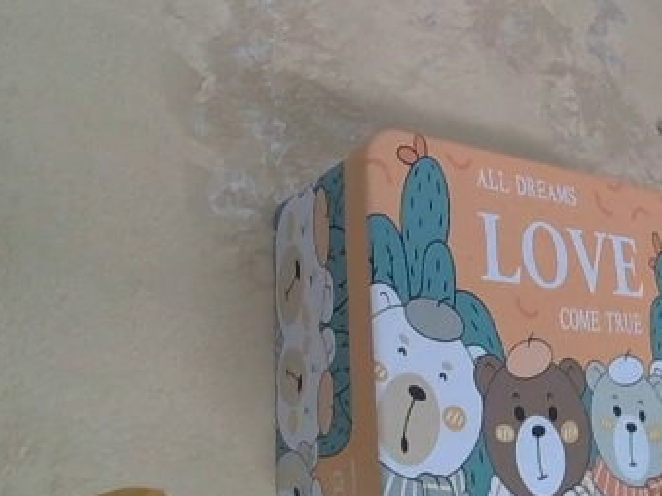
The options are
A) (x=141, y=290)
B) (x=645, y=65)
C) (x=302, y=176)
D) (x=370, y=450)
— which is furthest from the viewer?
(x=645, y=65)

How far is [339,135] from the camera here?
0.33m

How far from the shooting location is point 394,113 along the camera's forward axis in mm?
352

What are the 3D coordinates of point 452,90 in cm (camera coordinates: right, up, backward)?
(6.1, 7.9, -37.4)

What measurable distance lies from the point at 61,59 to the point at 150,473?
148 mm

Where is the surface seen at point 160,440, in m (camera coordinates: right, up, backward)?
(-0.057, -0.065, -0.263)

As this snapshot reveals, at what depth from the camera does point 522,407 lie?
0.25 meters

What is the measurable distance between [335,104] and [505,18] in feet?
0.44

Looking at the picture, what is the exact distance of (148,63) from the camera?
29.7 centimetres

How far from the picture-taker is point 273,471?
0.28 m

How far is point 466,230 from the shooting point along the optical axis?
25.7 cm

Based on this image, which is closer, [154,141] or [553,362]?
[553,362]

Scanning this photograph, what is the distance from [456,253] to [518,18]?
0.22m

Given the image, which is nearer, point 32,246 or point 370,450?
point 370,450

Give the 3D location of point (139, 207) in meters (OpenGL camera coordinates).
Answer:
(-0.068, 0.015, -0.280)

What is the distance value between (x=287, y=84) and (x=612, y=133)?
212 millimetres

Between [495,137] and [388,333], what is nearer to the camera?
[388,333]

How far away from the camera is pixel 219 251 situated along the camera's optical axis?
0.29 metres

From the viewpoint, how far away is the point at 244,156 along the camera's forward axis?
0.31m

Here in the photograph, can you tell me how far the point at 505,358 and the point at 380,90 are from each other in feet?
0.50

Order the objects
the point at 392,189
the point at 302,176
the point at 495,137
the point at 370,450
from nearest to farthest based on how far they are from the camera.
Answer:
the point at 370,450 < the point at 392,189 < the point at 302,176 < the point at 495,137

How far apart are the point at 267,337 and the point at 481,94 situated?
0.18m

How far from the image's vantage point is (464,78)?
38.0 cm
